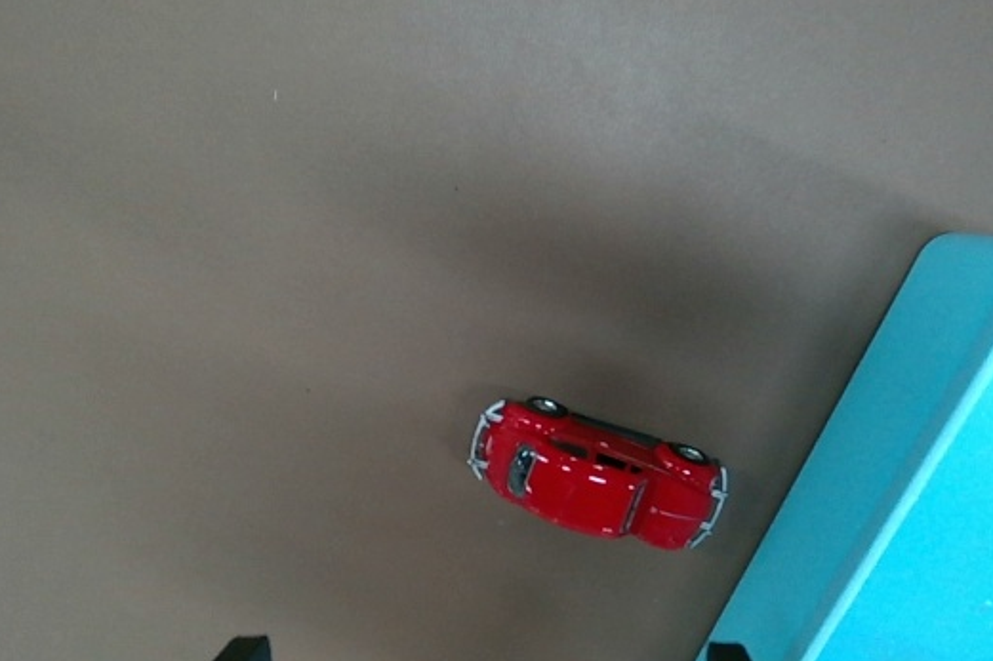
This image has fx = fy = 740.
The car located at column 601, row 479 is roughly 0.050 m across.
The longest measurement of the car located at column 601, row 479 is around 0.115 m.
Checking the blue box located at column 940, row 606 against the car located at column 601, row 479, the one with less depth is the car.
